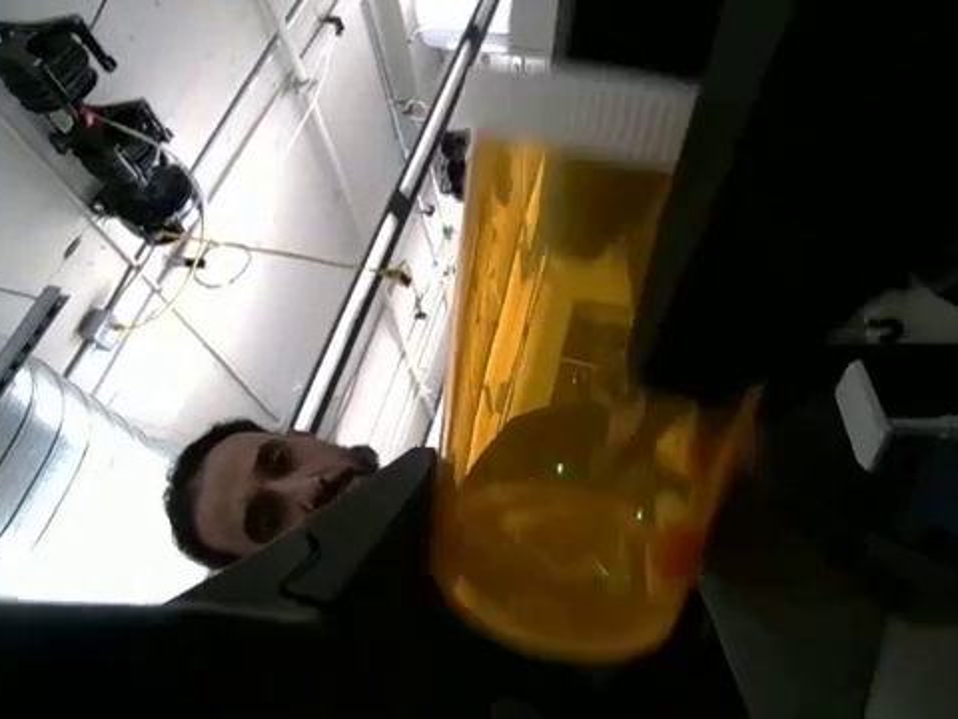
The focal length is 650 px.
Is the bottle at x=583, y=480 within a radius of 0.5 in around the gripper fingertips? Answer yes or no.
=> no
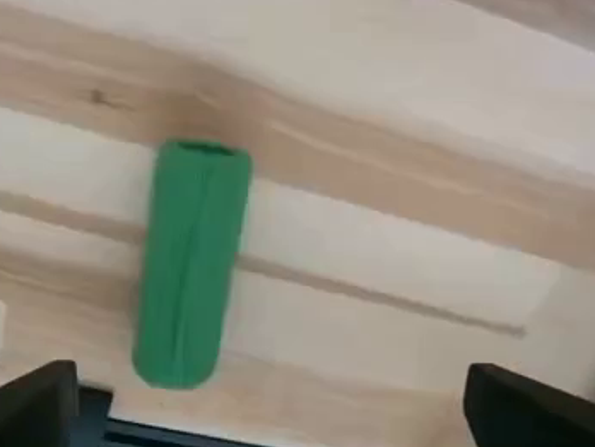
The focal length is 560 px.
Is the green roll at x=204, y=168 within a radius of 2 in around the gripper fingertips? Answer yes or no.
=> no
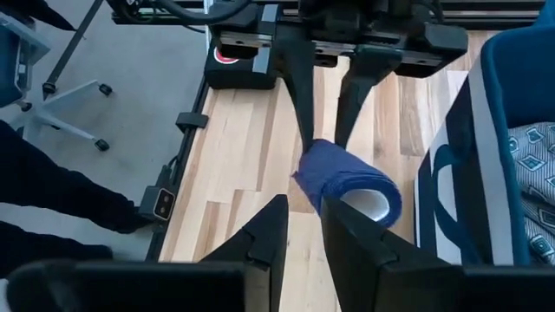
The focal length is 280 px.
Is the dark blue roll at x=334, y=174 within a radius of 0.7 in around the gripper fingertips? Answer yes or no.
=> no
